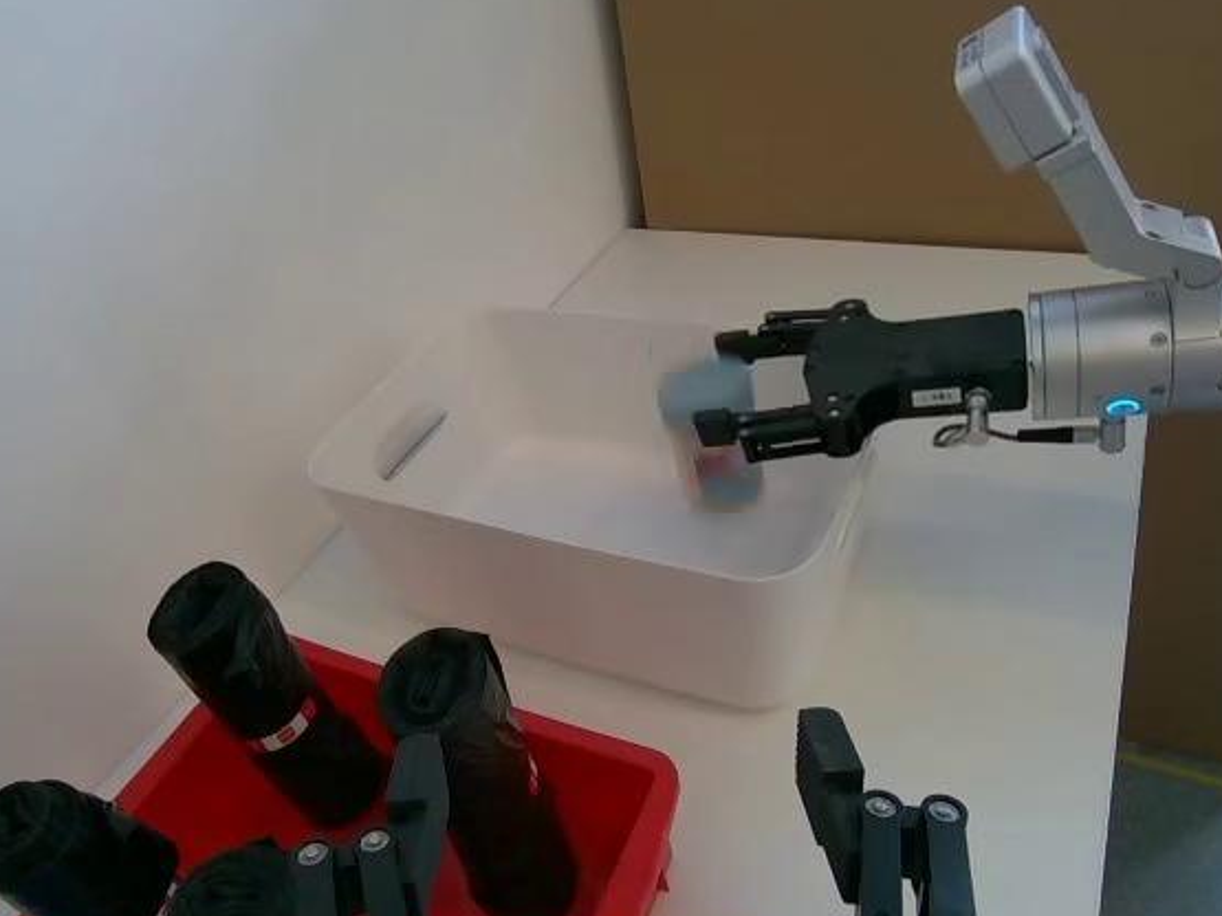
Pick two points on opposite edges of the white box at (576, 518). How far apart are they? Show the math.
Actual size ≈ 21.6 cm
Edge pixels: (541, 652), (630, 320)
Apparent size = sqrt((630 - 541)^2 + (652 - 320)^2) = 344 px
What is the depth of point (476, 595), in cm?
48.8
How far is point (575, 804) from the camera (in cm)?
40.4
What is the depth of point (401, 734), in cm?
29.0
